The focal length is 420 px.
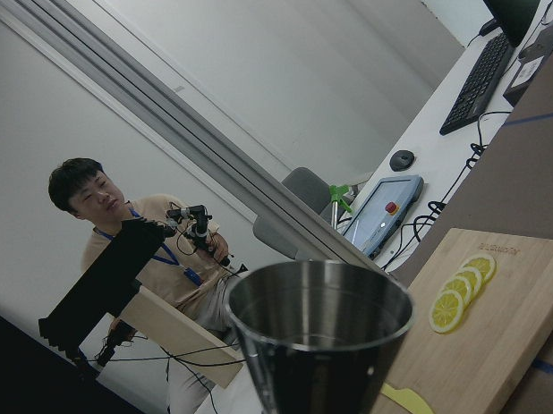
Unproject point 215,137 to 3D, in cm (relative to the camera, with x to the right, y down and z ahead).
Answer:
(-9.3, -10.6, 63.5)

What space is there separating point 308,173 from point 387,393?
5.207 feet

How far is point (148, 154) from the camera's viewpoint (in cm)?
249.8

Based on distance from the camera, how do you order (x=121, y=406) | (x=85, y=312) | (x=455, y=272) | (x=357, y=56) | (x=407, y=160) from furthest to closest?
1. (x=357, y=56)
2. (x=121, y=406)
3. (x=407, y=160)
4. (x=85, y=312)
5. (x=455, y=272)

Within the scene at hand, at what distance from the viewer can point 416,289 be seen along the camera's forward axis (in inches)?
25.17

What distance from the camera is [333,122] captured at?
282.5 cm

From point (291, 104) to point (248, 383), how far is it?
196.9cm

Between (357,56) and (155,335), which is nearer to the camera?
(155,335)

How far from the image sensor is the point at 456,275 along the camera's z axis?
1.863 feet

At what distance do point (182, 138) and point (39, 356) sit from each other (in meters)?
2.158

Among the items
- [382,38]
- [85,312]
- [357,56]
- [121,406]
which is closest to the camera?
[85,312]

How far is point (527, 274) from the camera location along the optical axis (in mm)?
488

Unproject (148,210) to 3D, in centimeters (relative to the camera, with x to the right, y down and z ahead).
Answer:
(-53.6, 1.5, 174.1)

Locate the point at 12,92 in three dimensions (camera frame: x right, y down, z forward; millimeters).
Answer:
(-1456, -633, 2302)

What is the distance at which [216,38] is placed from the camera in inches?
103.00

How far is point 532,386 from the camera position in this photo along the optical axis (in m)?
0.410

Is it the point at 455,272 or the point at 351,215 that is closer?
the point at 455,272

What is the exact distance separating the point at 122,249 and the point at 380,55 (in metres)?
2.129

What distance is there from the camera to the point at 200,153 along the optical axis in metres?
0.630

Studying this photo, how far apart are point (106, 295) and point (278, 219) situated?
0.761 meters

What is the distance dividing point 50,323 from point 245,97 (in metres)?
1.869

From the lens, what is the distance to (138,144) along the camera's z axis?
2.482m
